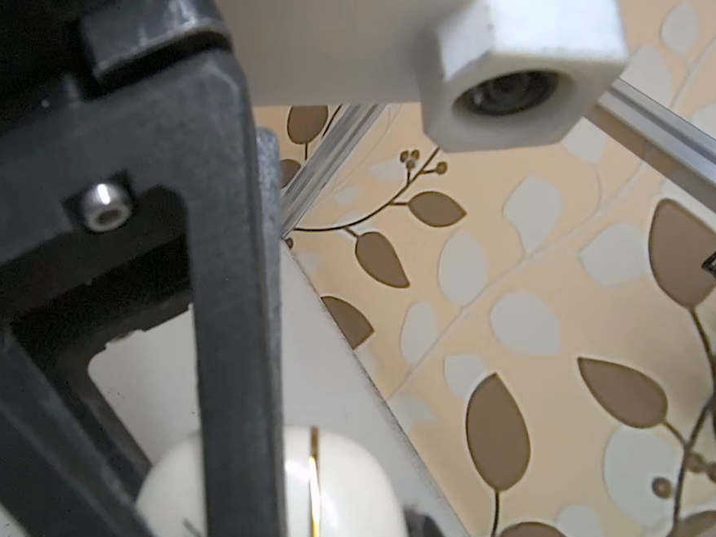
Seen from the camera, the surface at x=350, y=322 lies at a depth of 0.80 metres.
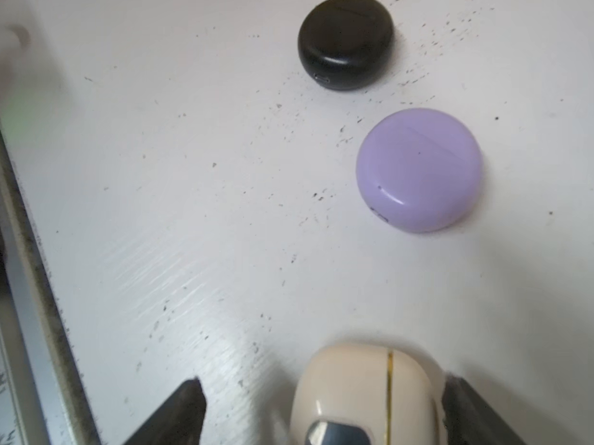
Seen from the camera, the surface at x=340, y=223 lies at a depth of 0.14 metres.
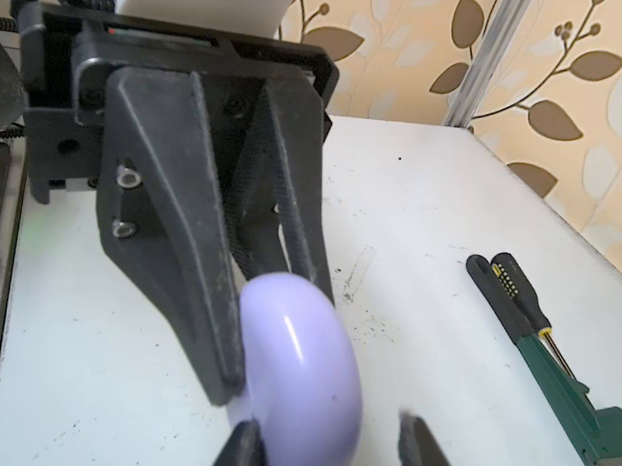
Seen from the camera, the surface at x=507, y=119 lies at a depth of 0.79 metres.
